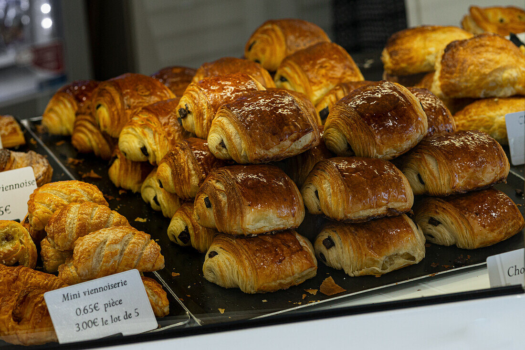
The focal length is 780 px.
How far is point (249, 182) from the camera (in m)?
0.778
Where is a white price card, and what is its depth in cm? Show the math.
Position in the image: (101, 308)
Edges: (50, 314), (148, 302)
Span in pixels = sqrt((148 - 50)**2 + (314 - 302)**2) = 99 px
Physical span ~ 8.6 cm
Distance from the camera = focal length * physical span / span in pixels = 780 * 8.6 / 99 = 67.8 cm
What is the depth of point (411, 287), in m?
0.771
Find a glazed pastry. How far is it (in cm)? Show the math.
Position in the image: (260, 262)
Edges: (203, 266), (315, 259)
Span in pixels = sqrt((315 - 203)**2 + (266 - 259)**2) = 112 px
Physical span ~ 11.3 cm
Distance from the camera = focal length * physical span / span in pixels = 780 * 11.3 / 112 = 78.7 cm
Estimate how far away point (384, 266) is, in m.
0.802
